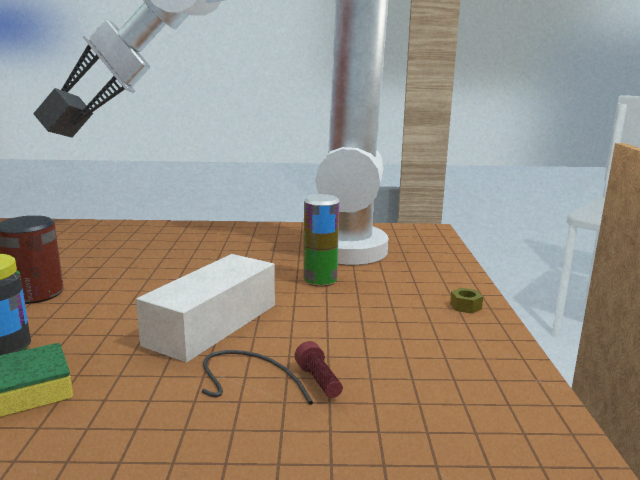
Input: depth of the can located at column 34, row 255
Round it. Write numbers in words.
Output: seventy-eight centimetres
Input: depth of the nut located at column 466, row 300
Round it. Write numbers in words.
Output: seventy-nine centimetres
Input: depth of the box located at column 205, row 306
Round it. Write numbers in words.
Output: sixty-seven centimetres
Input: depth of point column 240, row 327
Round it. Write numbers in words.
Output: seventy-four centimetres
Input: depth of point column 418, row 101
Round it. Write numbers in words.
Output: two hundred forty-five centimetres
Input: depth of point column 235, row 307
Round it. Write numbers in words.
Output: seventy-three centimetres
